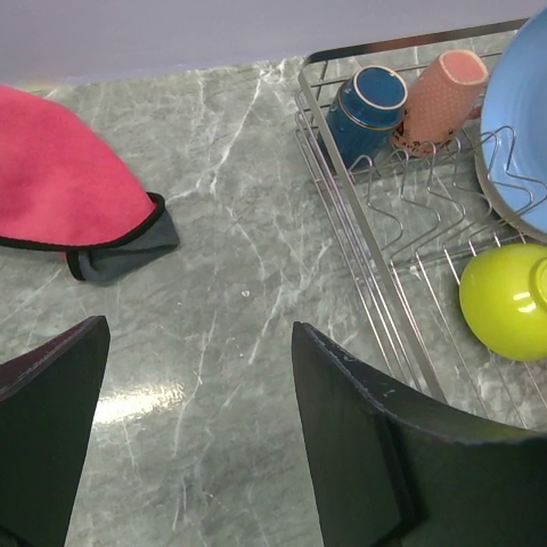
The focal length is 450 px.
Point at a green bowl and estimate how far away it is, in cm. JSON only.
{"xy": [521, 290], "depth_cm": 37.5}
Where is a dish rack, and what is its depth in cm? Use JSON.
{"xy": [409, 219], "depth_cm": 47.6}
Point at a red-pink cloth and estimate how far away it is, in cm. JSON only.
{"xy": [38, 182], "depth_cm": 40.9}
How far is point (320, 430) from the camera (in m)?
0.108
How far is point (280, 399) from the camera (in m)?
0.401
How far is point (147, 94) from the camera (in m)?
0.495
